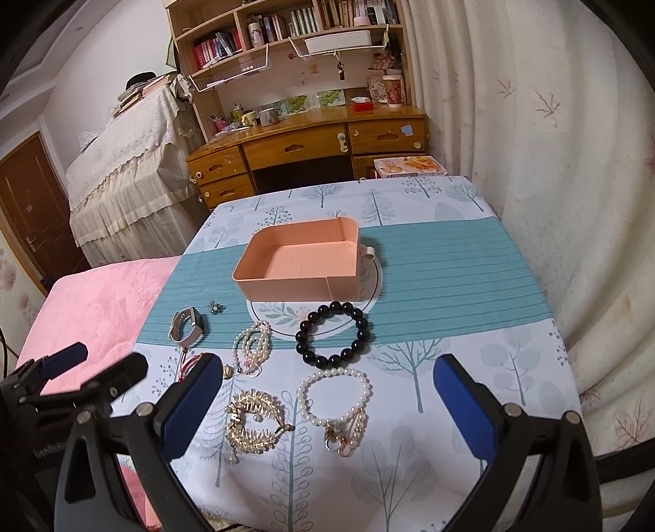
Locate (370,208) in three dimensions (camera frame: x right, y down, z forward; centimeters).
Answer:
(8.3, -11.3, 48.6)

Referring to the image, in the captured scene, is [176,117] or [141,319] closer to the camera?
[141,319]

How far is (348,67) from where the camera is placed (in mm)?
1145

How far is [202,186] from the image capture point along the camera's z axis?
47.28 inches

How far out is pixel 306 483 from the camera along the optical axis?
174 mm

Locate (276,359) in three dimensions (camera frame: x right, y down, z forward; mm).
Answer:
(-62, 112, 286)

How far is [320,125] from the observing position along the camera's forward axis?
0.968 metres

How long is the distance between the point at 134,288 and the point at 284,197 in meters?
0.611

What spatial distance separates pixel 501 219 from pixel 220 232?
24.43 inches

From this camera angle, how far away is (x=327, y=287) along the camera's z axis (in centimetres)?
31.6

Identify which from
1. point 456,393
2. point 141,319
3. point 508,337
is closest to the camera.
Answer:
point 456,393

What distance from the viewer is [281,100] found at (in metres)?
1.324

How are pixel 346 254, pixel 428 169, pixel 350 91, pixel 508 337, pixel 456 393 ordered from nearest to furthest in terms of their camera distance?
1. pixel 456 393
2. pixel 508 337
3. pixel 346 254
4. pixel 428 169
5. pixel 350 91

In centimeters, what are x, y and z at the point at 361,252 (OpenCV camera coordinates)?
(4.8, -1.9, 35.3)

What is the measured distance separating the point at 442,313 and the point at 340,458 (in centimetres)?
20.6

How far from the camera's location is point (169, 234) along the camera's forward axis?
1317 millimetres

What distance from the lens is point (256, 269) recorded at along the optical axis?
1.295 ft

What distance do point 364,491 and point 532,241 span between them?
491mm

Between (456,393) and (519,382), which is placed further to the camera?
(519,382)

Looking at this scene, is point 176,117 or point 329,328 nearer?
point 329,328

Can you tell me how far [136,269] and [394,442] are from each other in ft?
3.258

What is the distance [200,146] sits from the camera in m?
1.274

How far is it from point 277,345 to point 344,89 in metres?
1.513
